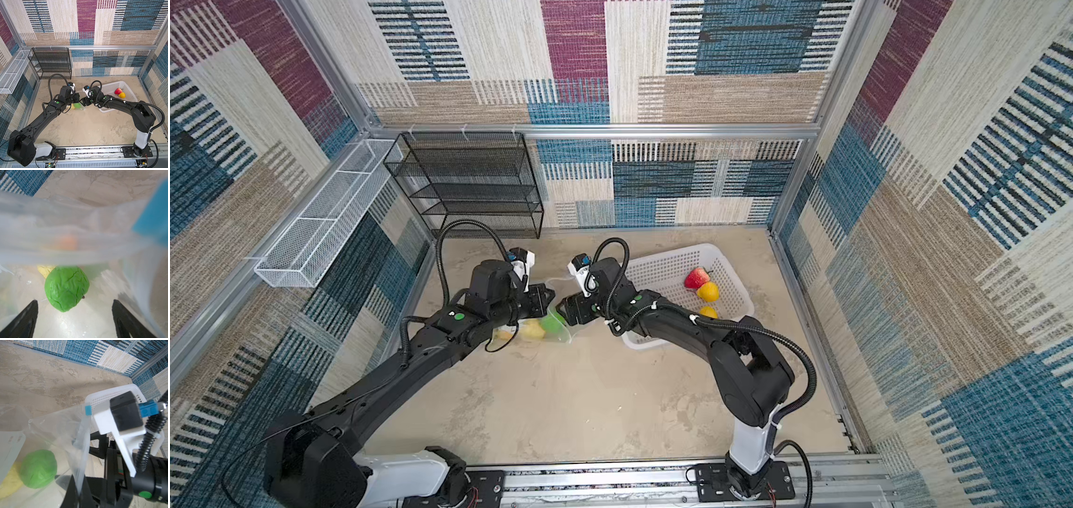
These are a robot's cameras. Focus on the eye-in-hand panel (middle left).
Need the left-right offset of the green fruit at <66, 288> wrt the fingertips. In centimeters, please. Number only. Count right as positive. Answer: -1
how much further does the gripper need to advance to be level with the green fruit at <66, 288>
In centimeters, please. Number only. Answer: 3
